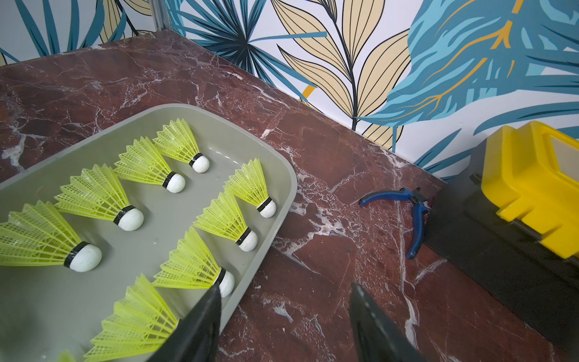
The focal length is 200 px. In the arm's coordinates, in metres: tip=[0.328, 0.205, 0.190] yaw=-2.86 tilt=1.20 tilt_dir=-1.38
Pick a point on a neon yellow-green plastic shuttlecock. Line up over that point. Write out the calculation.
Neon yellow-green plastic shuttlecock: pixel (141, 323)
Going straight down, the gripper lands at: (250, 339)
Offset right in the picture ≈ -0.099 m
Offset up in the picture ≈ 0.004 m
Picture right, in the arm's axes = (cos(yaw), sin(yaw)) = (cos(-2.86), sin(-2.86)) = (-0.961, -0.278)
Picture up, in the arm's axes = (-sin(yaw), cos(yaw)) = (0.278, -0.961)
Move = offset right × picture right + offset up × picture up = -0.099 × (-0.961, -0.278) + 0.004 × (0.278, -0.961) = (0.096, 0.024) m
New position = tip + move = (0.328, 0.205) + (0.096, 0.024) = (0.424, 0.229) m
Length of the move = √(0.096² + 0.024²) = 0.099 m
Lined up already (within 0.02 m)? 0.099 ≥ 0.02, so no
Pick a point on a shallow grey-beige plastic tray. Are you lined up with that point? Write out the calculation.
Shallow grey-beige plastic tray: pixel (57, 302)
Going straight down, the gripper lands at: (250, 339)
Offset right in the picture ≈ -0.200 m
Offset up in the picture ≈ 0.024 m
Picture right, in the arm's axes = (cos(yaw), sin(yaw)) = (cos(-2.86), sin(-2.86)) = (-0.961, -0.278)
Picture up, in the arm's axes = (-sin(yaw), cos(yaw)) = (0.278, -0.961)
Move = offset right × picture right + offset up × picture up = -0.200 × (-0.961, -0.278) + 0.024 × (0.278, -0.961) = (0.199, 0.033) m
New position = tip + move = (0.328, 0.205) + (0.199, 0.033) = (0.527, 0.238) m
Length of the move = √(0.199² + 0.033²) = 0.202 m
Lined up (within 0.02 m)? 0.202 ≥ 0.02, so no
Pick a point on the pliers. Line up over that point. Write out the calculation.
Pliers: pixel (405, 195)
Going straight down, the gripper lands at: (250, 339)
Offset right in the picture ≈ 0.260 m
Offset up in the picture ≈ 0.207 m
Picture right, in the arm's axes = (cos(yaw), sin(yaw)) = (cos(-2.86), sin(-2.86)) = (-0.961, -0.278)
Picture up, in the arm's axes = (-sin(yaw), cos(yaw)) = (0.278, -0.961)
Move = offset right × picture right + offset up × picture up = 0.260 × (-0.961, -0.278) + 0.207 × (0.278, -0.961) = (-0.192, -0.271) m
New position = tip + move = (0.328, 0.205) + (-0.192, -0.271) = (0.136, -0.066) m
Length of the move = √((-0.192)² + (-0.271)²) = 0.332 m
Lined up already (within 0.02 m)? 0.332 ≥ 0.02, so no
